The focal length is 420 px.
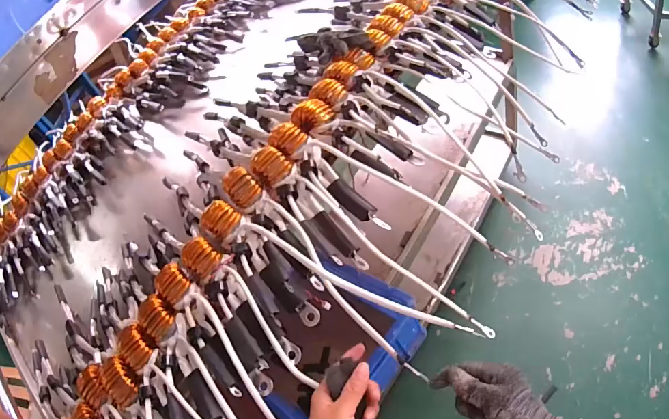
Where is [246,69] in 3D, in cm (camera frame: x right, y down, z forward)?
(-19.9, -32.1, 90.6)

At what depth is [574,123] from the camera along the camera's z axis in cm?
175.5

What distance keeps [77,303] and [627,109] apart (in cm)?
231.2

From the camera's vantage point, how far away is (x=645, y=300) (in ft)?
3.79

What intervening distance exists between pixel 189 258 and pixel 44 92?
29.0cm

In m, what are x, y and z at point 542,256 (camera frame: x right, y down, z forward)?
(0.755, 0.160, 1.391)

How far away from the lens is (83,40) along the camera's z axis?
275mm

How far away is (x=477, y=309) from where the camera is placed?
4.566 feet

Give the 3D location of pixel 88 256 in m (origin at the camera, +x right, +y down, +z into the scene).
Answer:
(-0.487, 0.084, 0.725)

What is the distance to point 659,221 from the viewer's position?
1299 mm

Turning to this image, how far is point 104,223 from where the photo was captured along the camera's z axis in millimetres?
785

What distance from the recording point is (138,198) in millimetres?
765

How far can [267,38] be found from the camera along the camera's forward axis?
3.274ft

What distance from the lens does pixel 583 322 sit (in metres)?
1.20
